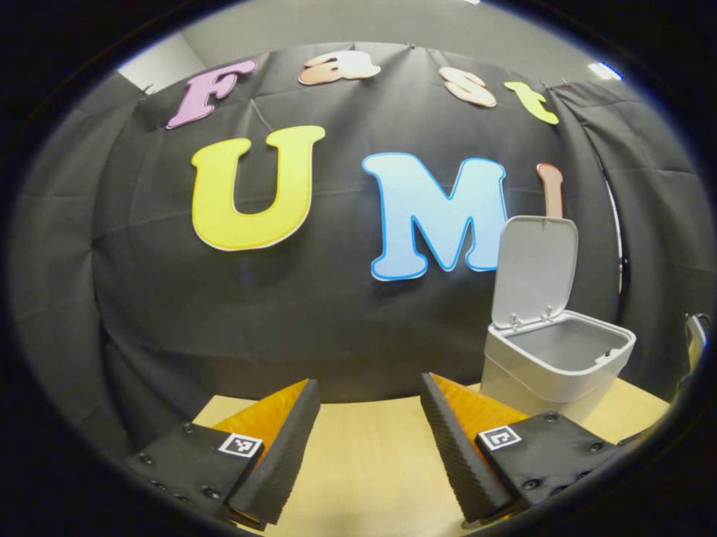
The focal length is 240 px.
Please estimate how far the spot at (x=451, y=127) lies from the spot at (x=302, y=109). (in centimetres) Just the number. 36
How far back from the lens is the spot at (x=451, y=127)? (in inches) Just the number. 18
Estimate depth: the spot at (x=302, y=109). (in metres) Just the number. 0.44
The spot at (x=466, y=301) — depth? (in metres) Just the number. 0.49
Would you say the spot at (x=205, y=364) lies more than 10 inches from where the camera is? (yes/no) yes
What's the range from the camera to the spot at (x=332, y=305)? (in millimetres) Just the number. 490
